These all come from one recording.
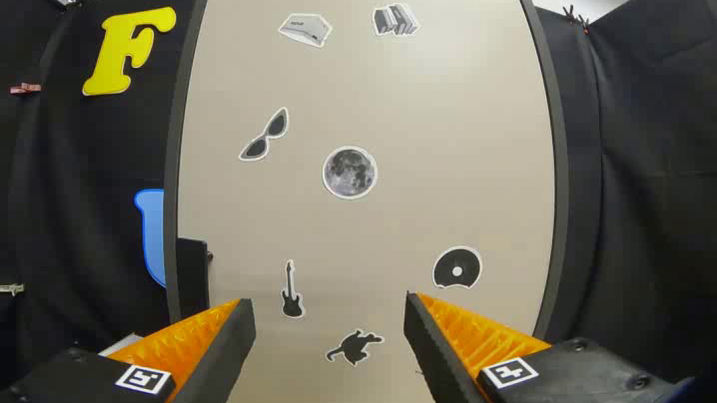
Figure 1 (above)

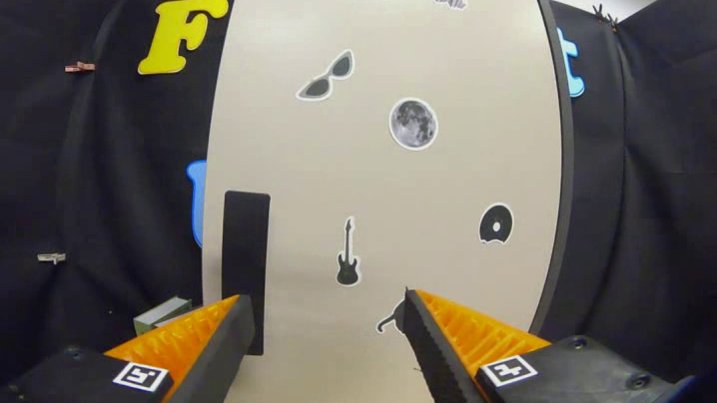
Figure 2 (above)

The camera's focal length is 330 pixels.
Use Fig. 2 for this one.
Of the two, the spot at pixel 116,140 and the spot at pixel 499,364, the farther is the spot at pixel 116,140.
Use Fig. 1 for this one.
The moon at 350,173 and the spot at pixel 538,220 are 173 millimetres apart.
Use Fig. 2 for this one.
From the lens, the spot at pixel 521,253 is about 296 millimetres away.
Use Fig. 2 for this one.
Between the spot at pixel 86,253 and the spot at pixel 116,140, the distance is 367 millimetres.
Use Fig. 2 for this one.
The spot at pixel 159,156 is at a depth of 687 millimetres.
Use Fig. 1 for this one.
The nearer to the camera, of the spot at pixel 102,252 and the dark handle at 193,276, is the dark handle at 193,276.
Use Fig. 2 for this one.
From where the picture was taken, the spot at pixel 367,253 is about 264 millimetres away.
